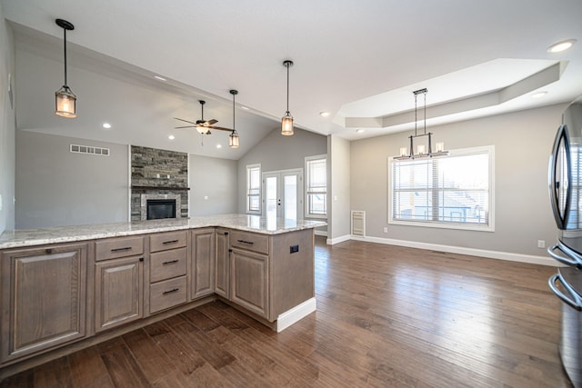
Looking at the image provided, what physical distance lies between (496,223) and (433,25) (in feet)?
13.4

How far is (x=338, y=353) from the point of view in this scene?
5.78 ft

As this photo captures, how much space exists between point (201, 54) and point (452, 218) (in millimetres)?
5336

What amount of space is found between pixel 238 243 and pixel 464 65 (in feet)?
10.3

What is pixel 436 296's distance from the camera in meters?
2.75

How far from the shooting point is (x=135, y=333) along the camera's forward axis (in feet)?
6.69

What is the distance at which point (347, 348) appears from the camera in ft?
5.98

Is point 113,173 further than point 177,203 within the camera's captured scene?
No

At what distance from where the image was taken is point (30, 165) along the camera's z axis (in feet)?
16.3

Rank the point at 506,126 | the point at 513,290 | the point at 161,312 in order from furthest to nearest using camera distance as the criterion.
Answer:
the point at 506,126
the point at 513,290
the point at 161,312

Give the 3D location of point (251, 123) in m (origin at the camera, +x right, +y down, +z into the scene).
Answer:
(-1.22, -2.19, 7.00)

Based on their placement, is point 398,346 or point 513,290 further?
point 513,290

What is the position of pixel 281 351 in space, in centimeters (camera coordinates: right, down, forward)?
(-8, 124, 179)

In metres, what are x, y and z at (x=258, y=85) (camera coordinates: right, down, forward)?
(-0.44, -1.46, 3.06)

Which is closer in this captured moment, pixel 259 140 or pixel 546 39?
pixel 546 39

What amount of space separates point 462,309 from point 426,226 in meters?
2.91

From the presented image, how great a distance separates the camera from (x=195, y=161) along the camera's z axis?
788cm

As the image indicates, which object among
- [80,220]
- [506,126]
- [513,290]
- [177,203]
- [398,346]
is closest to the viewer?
[398,346]

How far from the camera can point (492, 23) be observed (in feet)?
6.20

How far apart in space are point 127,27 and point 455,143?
5.56m

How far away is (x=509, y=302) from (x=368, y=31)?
3.28m

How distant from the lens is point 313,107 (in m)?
3.84

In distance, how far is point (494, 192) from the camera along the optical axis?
4.30 metres
